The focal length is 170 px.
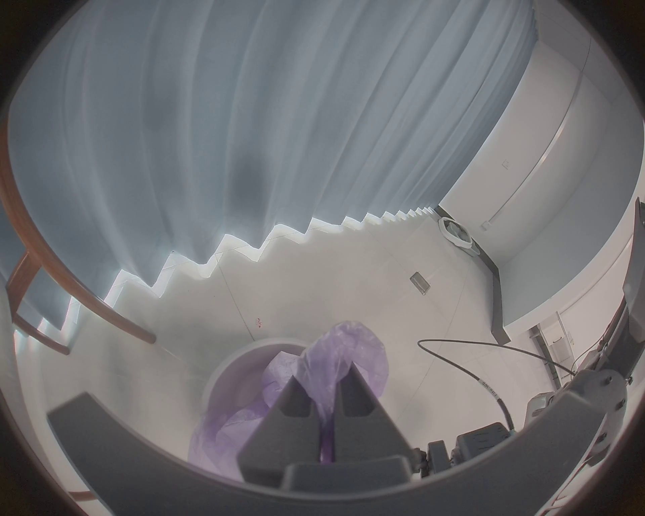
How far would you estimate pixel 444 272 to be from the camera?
1024mm

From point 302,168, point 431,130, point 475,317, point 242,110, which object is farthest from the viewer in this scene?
point 475,317

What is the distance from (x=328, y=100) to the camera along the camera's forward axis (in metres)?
0.37

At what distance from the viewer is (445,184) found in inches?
53.76

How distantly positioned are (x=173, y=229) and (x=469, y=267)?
1942 mm

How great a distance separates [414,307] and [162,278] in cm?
99.3

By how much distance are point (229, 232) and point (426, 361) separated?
0.89 metres

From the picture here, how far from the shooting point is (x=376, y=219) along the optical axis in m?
1.11

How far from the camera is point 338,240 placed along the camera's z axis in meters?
0.84

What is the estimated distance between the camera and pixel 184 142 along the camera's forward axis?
0.22 m

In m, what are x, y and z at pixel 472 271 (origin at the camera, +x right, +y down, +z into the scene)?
(1.334, 0.115, 1.237)

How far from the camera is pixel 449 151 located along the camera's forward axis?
87.1 centimetres

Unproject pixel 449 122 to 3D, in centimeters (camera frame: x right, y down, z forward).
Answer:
(66.9, -71.7, 63.2)

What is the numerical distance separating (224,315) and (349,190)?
2.162ft

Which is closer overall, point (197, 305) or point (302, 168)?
point (197, 305)

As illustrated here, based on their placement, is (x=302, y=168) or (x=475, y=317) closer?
(x=302, y=168)

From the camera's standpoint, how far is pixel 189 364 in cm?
33.0

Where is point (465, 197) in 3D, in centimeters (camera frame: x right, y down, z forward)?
(154.5, -66.4, 147.7)

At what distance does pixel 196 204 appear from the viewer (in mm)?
342

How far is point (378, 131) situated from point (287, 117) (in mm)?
376

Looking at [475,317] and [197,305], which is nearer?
[197,305]

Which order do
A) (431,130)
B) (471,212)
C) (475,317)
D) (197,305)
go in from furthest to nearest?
(471,212)
(475,317)
(431,130)
(197,305)

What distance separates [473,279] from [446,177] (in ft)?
2.93
